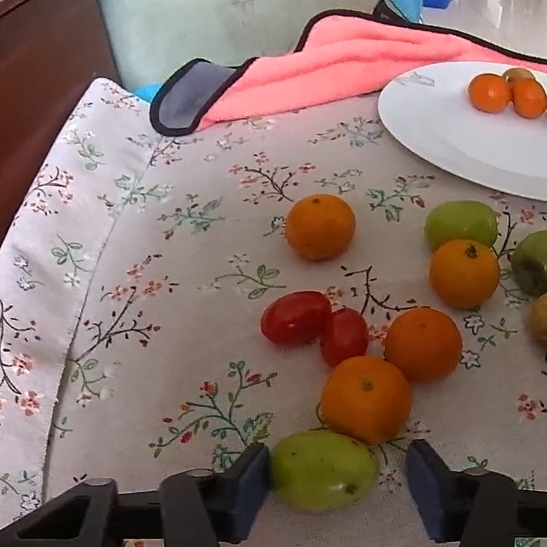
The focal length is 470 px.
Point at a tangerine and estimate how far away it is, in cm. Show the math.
Location: (317, 222)
Edge pixels: (284, 227), (355, 227)
Size in pixels = 355 - 284 = 71 px
Real size ~ 3.4 cm
Depth = focal length * real size / size in pixels = 470 * 3.4 / 71 = 22.5 cm
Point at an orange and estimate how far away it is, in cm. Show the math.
Location: (366, 394)
Edge pixels: (325, 382), (408, 414)
Size in pixels = sqrt((408 - 325)**2 + (414 - 382)**2) = 89 px
Real size ~ 3.2 cm
Depth = focal length * real size / size in pixels = 470 * 3.2 / 89 = 16.9 cm
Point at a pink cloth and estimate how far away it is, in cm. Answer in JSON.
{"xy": [349, 57], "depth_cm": 32.7}
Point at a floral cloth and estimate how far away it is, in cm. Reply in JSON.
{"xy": [119, 357], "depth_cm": 20.1}
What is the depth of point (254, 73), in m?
0.297
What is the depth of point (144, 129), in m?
0.326
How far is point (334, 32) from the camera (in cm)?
33.9
